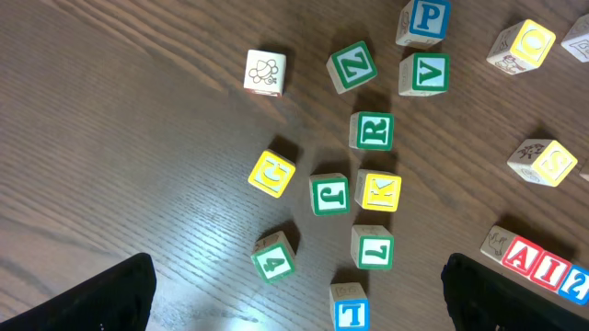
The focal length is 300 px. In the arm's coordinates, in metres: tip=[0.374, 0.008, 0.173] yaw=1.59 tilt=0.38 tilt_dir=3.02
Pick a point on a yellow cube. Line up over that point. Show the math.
Yellow cube: pixel (272, 171)
Where the gripper would land: (285, 192)
Gap right in the picture: about -0.011 m
Gap up in the picture: about 0.017 m
Picture right, in the arm's axes = (cos(yaw), sin(yaw)) = (cos(1.59), sin(1.59)) = (-0.019, 1.000)
Picture up, in the arm's axes = (-sin(yaw), cos(yaw)) = (-1.000, -0.019)
Move = gap right * picture right + gap up * picture up = -0.011 * (-0.019, 1.000) + 0.017 * (-1.000, -0.019) = (-0.017, -0.011) m
Goal = tip + move = (0.374, 0.008) + (-0.017, -0.011) = (0.357, -0.003) m
Length of the move = sqrt((-0.017)^2 + (-0.011)^2) = 0.02025 m
Lined up before moving (within 0.02 m)? 0.02025 >= 0.02, so no
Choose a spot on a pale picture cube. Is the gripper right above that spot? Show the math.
Pale picture cube: pixel (267, 63)
Where the gripper would land: (285, 192)
Gap right in the picture: about -0.015 m
Gap up in the picture: about 0.102 m
Picture right, in the arm's axes = (cos(yaw), sin(yaw)) = (cos(1.59), sin(1.59)) = (-0.019, 1.000)
Picture up, in the arm's axes = (-sin(yaw), cos(yaw)) = (-1.000, -0.019)
Move = gap right * picture right + gap up * picture up = -0.015 * (-0.019, 1.000) + 0.102 * (-1.000, -0.019) = (-0.102, -0.017) m
Goal = tip + move = (0.374, 0.008) + (-0.102, -0.017) = (0.272, -0.009) m
Length of the move = sqrt((-0.102)^2 + (-0.017)^2) = 0.103 m
Lined up (within 0.02 m)? 0.103 >= 0.02, so no
